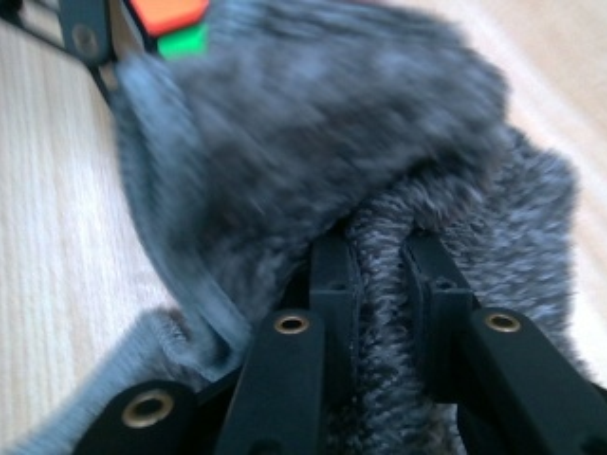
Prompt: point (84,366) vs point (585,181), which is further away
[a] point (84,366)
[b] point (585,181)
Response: [b] point (585,181)

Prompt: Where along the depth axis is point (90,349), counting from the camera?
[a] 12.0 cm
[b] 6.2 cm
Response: [a] 12.0 cm

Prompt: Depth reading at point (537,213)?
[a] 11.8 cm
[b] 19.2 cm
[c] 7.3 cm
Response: [a] 11.8 cm

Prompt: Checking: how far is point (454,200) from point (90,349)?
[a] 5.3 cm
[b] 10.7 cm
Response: [b] 10.7 cm

